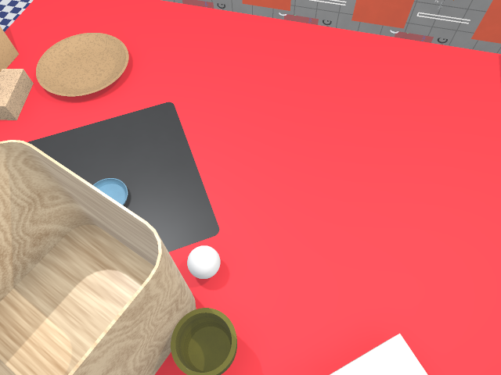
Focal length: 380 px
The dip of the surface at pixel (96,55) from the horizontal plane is 0°.
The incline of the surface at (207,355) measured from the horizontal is 0°.
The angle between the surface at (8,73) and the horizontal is 0°.
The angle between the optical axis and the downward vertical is 30°.
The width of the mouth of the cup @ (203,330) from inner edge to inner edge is 5.7 cm.
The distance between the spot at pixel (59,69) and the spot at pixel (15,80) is 7.7 cm.
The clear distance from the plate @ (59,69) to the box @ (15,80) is 1.2 cm.
